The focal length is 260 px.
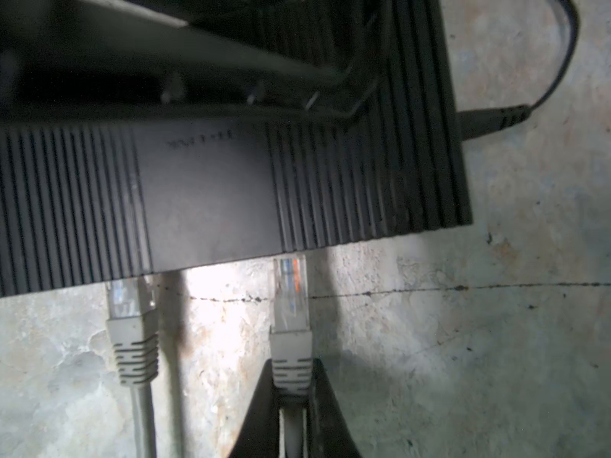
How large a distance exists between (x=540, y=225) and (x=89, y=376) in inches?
7.08

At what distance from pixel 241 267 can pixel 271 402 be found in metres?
0.043

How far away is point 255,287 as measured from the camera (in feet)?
0.321

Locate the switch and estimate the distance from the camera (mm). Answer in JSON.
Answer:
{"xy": [200, 189], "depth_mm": 73}

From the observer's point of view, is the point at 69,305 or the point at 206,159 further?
the point at 69,305

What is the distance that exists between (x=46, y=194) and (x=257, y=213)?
66 millimetres

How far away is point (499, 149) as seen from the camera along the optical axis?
0.095m

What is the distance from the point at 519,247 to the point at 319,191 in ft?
0.254

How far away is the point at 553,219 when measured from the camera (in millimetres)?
96

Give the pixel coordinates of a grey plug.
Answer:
(290, 294)

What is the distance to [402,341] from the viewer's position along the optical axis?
0.097m

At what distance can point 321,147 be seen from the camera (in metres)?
0.071

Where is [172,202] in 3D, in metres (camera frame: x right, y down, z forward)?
(-0.039, -0.007, 0.074)

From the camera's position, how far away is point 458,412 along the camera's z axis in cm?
9.7

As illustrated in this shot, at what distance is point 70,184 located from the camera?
0.245ft

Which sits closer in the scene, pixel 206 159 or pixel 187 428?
pixel 206 159

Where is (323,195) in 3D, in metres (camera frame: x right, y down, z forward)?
(0.005, -0.009, 0.071)

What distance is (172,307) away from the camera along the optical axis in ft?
0.325

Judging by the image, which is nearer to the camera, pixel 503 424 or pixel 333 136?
pixel 333 136
